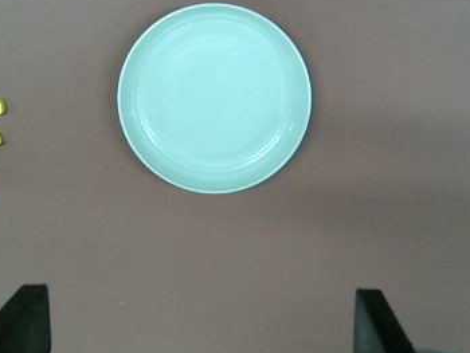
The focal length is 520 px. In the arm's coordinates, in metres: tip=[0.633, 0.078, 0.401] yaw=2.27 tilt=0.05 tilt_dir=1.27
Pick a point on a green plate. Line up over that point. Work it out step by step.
Green plate: at (215, 91)
Spot straight below the gripper: (218, 109)
Offset right in the image ≈ -0.002 m
Offset up in the image ≈ 0.020 m
Image right, in the arm's axes = (cos(yaw), sin(yaw)) = (cos(2.27), sin(2.27)) = (-0.644, 0.765)
Image up, in the arm's axes = (-sin(yaw), cos(yaw)) = (-0.765, -0.644)
Move = offset right × image right + offset up × image up = -0.002 × (-0.644, 0.765) + 0.020 × (-0.765, -0.644) = (-0.014, -0.014) m
Target = tip + move = (0.633, 0.078) + (-0.014, -0.014) = (0.619, 0.064) m
Length of the move = √((-0.014)² + (-0.014)²) = 0.01980 m
Lined up already (within 0.02 m)? 0.01980 < 0.02, so yes
